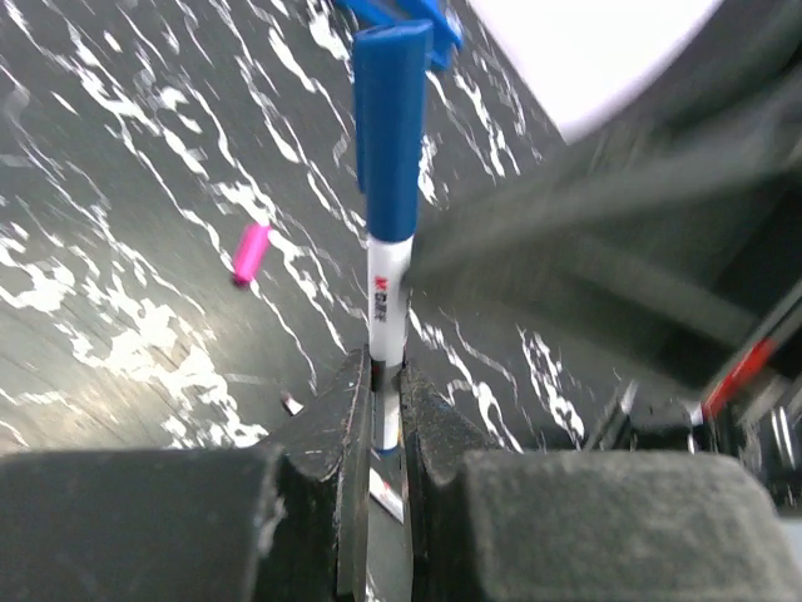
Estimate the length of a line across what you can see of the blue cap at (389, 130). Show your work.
Real size ≈ 1.2 cm
Endpoints: (356, 127), (422, 133)
Size in pixels = √((422 − 356)² + (133 − 127)²) = 66 px
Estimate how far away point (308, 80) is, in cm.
38.9
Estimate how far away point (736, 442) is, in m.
0.348
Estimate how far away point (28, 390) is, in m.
0.229
